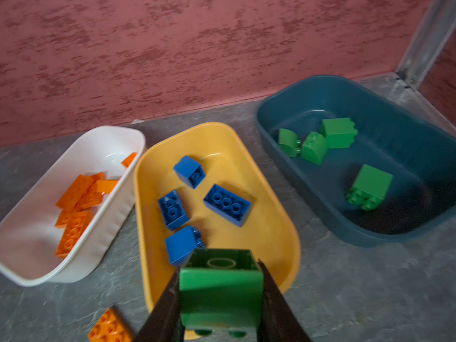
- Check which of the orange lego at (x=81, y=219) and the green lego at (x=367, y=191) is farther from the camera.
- The orange lego, by depth.
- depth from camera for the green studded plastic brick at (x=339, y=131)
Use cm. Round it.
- Around 29 cm.
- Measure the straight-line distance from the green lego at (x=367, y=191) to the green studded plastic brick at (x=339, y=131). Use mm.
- That's roughly 97 mm.
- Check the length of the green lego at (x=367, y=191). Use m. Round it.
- close to 0.05 m
